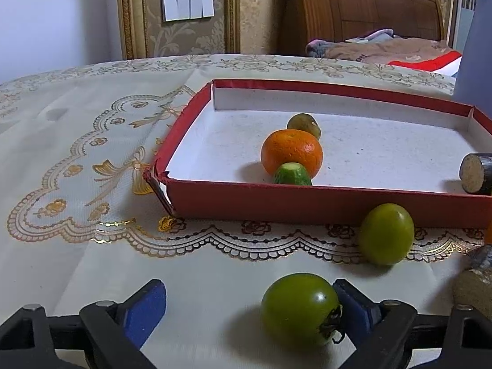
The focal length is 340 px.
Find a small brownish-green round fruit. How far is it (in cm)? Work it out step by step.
Pixel: (305, 119)
Edge pixels: (290, 118), (320, 129)
Size in pixels = sqrt((320 - 290)^2 + (129 - 118)^2) = 32 px
True size: about 2.7 cm
Distance from the camera = focal length * true size / size in pixels = 340 * 2.7 / 32 = 28.7 cm
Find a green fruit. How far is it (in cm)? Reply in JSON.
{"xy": [386, 232], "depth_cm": 16.7}
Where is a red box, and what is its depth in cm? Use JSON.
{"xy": [391, 147], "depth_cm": 29.2}
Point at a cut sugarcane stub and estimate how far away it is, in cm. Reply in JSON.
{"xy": [481, 169], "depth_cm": 21.5}
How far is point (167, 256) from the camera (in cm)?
18.5
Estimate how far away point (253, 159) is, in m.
0.27
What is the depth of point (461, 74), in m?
0.40
